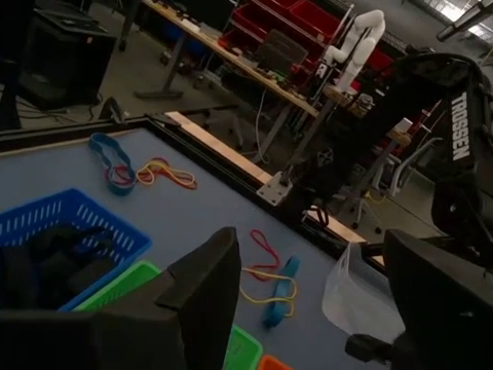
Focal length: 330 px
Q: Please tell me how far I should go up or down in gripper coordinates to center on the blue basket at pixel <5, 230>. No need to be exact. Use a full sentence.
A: The up/down move of the end effector in its own frame that lines it up with the blue basket at pixel <5, 230> is 87 mm down.
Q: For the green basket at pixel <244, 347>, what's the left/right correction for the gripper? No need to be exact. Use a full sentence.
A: The left/right displacement of the green basket at pixel <244, 347> relative to the tool tip is 50 mm left.
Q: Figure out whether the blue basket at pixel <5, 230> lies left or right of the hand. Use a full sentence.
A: Relative to the end effector, the blue basket at pixel <5, 230> falls on the left.
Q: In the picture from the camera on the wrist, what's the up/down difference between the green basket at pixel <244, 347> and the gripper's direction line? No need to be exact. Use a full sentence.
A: The gripper's vertical error to the green basket at pixel <244, 347>, expressed in its own frame, is 207 mm down.
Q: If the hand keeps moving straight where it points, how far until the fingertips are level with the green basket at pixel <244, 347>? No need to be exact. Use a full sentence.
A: The remaining forward travel before the fingers are even with the green basket at pixel <244, 347> is 160 mm.
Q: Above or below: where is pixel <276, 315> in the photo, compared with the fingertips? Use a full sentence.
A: Pixel <276, 315> appears below the fingertips in the photo.
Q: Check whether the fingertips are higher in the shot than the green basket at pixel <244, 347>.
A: Yes.
